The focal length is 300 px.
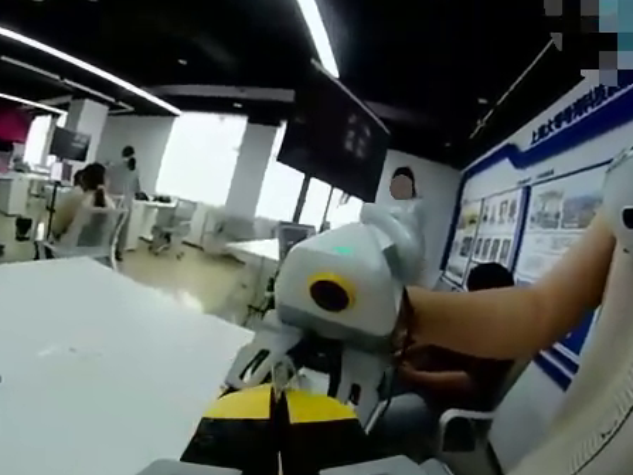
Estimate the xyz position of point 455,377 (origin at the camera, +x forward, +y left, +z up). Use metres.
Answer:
(0.984, -0.556, -0.528)

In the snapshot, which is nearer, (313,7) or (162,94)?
(313,7)

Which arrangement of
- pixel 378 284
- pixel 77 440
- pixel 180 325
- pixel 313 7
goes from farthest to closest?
pixel 313 7 > pixel 180 325 > pixel 77 440 > pixel 378 284

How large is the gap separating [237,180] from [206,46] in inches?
102.63

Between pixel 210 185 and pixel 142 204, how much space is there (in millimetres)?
1445

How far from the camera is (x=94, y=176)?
1.56 m

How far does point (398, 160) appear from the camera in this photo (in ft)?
15.20

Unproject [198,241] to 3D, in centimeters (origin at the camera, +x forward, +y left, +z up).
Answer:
(498.0, 205.3, -6.8)

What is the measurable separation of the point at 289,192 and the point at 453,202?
276.7 centimetres

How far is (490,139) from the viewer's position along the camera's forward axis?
3.18 meters

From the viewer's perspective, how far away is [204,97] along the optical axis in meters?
4.61

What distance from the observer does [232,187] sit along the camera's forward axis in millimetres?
5189

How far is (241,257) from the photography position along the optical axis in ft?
7.75

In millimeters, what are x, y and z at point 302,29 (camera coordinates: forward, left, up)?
(2464, 67, 2068)

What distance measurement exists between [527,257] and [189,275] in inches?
150.84

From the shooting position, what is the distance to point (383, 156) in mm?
1261

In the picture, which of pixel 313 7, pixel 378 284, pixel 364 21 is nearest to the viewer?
pixel 378 284

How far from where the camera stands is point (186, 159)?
5.26 metres

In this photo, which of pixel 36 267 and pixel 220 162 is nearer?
pixel 36 267

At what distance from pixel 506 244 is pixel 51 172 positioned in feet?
16.28

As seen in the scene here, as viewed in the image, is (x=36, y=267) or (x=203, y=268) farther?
(x=203, y=268)

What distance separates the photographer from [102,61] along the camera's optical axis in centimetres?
313.2

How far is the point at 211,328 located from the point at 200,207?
15.240 ft
